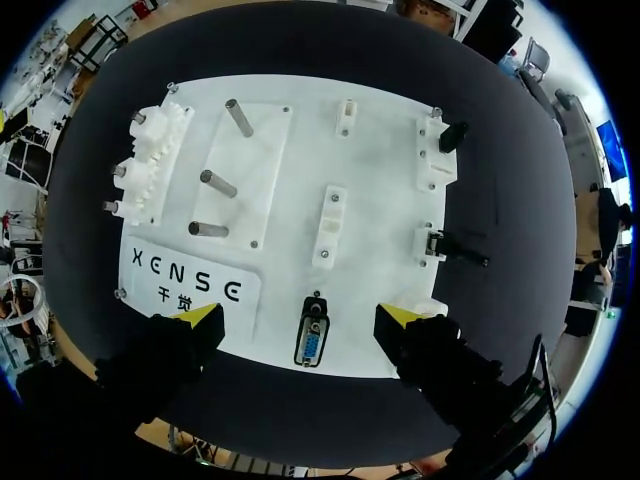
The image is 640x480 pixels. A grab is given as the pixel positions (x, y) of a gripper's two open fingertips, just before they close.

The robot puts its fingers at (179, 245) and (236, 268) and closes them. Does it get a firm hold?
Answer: No

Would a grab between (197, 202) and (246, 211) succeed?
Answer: Yes

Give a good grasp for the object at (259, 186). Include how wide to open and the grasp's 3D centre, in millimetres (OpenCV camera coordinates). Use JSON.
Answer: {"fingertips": [[181, 169], [285, 193]], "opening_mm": 87, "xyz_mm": [-56, -38, 135]}

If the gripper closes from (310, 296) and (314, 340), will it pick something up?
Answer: No

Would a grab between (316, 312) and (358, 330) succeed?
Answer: No

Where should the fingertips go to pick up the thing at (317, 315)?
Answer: [[282, 317], [339, 328]]

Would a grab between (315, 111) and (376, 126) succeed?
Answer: Yes

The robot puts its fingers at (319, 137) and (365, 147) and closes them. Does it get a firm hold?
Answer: No

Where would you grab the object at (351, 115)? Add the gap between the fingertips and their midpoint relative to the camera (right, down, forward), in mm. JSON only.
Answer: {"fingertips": [[324, 114], [367, 123]], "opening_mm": 36, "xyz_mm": [30, -93, 151]}

